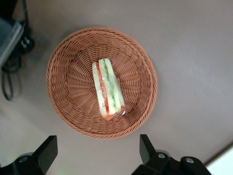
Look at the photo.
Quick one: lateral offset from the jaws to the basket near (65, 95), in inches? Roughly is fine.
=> 6 inches to the left.
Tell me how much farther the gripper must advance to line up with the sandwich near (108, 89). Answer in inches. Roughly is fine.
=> 6 inches.
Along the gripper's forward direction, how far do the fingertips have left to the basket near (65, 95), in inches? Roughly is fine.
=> 10 inches.
